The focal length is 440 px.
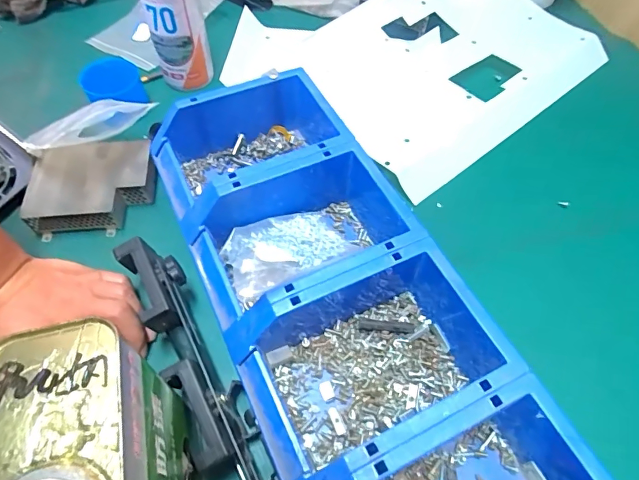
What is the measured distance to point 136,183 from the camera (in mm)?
438

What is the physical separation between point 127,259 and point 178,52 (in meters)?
0.286

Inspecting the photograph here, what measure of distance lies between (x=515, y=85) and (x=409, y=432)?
0.477 metres

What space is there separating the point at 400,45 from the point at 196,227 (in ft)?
1.443

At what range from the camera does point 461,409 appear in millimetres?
284

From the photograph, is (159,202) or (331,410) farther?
(159,202)

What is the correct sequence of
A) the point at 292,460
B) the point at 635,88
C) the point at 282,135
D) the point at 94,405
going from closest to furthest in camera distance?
the point at 94,405 → the point at 292,460 → the point at 282,135 → the point at 635,88

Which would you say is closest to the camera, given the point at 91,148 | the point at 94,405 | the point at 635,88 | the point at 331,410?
the point at 94,405

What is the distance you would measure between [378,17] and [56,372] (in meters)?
0.601

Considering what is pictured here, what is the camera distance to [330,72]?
64.6 centimetres

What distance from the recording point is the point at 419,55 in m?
0.624

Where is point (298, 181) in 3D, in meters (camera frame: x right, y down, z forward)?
(-0.022, -0.060, 0.456)

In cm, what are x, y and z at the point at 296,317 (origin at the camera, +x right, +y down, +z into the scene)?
(-2.0, 6.9, 39.4)

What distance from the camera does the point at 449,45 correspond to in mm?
609

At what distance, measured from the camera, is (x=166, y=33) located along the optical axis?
1.642ft

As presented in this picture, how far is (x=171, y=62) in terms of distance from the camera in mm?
533

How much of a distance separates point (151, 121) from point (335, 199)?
0.245m

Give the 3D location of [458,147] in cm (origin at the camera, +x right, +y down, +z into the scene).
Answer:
(15.9, -10.6, 50.2)

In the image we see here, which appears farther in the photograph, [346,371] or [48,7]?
[48,7]

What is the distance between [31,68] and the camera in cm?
61.2

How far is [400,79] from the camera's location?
23.84 inches

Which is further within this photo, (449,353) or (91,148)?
(91,148)
